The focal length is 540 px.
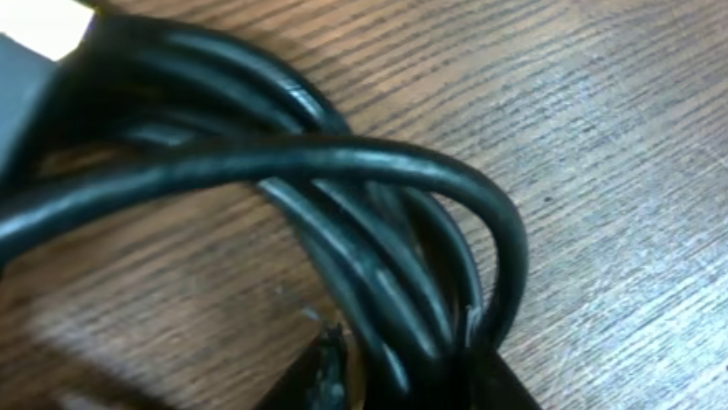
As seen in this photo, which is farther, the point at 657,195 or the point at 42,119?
the point at 657,195

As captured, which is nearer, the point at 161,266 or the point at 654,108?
the point at 161,266

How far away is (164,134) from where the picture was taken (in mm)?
96

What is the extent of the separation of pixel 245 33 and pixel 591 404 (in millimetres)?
114

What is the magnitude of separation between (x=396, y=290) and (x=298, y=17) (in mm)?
58

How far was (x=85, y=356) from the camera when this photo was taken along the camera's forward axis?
0.335 ft

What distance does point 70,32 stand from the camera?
74mm

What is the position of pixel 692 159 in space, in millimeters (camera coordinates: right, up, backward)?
(85, 12, -132)

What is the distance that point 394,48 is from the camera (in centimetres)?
11.4

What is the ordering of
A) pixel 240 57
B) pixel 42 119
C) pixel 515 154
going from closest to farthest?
pixel 42 119 → pixel 240 57 → pixel 515 154

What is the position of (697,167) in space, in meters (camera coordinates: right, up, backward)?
(0.087, 0.009, -0.132)

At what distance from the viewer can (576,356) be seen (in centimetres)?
12.5

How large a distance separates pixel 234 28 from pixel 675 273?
0.119 m

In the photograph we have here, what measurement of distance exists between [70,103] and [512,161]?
88 mm

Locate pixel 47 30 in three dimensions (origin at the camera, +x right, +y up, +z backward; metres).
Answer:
(-0.042, 0.023, -0.073)

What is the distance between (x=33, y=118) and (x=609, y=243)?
0.118 m

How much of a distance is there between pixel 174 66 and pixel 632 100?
4.14 inches

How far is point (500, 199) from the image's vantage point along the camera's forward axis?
0.101 meters

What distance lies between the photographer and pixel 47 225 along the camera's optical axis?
0.201 ft

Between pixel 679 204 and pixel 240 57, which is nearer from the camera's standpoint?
pixel 240 57

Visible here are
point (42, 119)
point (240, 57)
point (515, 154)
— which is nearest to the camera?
point (42, 119)

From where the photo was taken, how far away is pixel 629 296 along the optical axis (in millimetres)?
128

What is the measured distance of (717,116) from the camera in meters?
0.133
